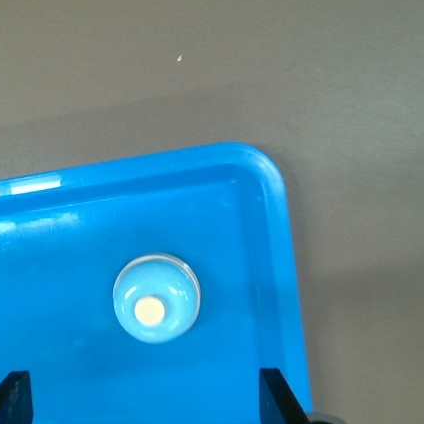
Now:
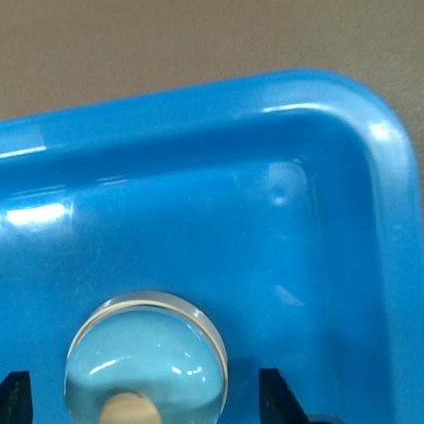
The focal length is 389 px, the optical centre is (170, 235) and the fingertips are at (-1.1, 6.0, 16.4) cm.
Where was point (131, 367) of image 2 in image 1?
[149, 287]
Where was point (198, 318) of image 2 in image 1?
[184, 267]
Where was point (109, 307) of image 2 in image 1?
[136, 260]
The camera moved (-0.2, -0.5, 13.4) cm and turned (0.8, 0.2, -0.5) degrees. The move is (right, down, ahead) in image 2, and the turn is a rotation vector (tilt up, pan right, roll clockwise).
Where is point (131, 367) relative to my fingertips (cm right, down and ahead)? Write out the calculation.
In image 1: (149, 287)
Lens distortion: small
Without the rotation = (149, 287) rotated by (-0.8, -0.2, 0.5) degrees = (147, 292)
Disparity in y = 292 − 367 = -75 px
Pixels from centre = 292 − 235 = 57 px
Depth = (focal length × move down − pixels from centre × move ahead) ÷ disparity = (389 × (-0.5) − 57 × 13.4) ÷ (-75) = (-194.5 − 763.8) ÷ (-75) = -958.3 ÷ (-75) = 12.8 cm
Right of the camera = (x − centre x) × depth ÷ focal length = (131 − 170) × 12.8 ÷ 389 = -1.3 cm
Down from the camera = (y − centre y) × depth ÷ focal length = (367 − 235) × 12.8 ÷ 389 = 4.3 cm
Offset = (right, down, depth) − fingertips = (-1.3, 4.3, 12.8) − (-1.1, 6.0, 16.4) = (-0.2, -1.7, -3.6) cm
Is that point where the fingertips would close? no
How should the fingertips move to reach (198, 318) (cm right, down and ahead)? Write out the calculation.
In image 1: (184, 267)
Lens distortion: small
Without the rotation = (184, 267) rotated by (-0.8, -0.2, 0.5) degrees = (182, 273)
Disparity in y = 273 − 318 = -45 px
Pixels from centre = 273 − 235 = 38 px
Depth = (focal length × move down − pixels from centre × move ahead) ÷ disparity = (389 × (-0.5) − 38 × 13.4) ÷ (-45) = (-194.5 − 509.2) ÷ (-45) = -703.7 ÷ (-45) = 15.6 cm
Right of the camera = (x − centre x) × depth ÷ focal length = (198 − 170) × 15.6 ÷ 389 = 1.1 cm
Down from the camera = (y − centre y) × depth ÷ focal length = (318 − 235) × 15.6 ÷ 389 = 3.3 cm
Offset = (right, down, depth) − fingertips = (1.1, 3.3, 15.6) − (-1.1, 6.0, 16.4) = (2.2, -2.7, -0.8) cm
Is that point where the fingertips would close? no
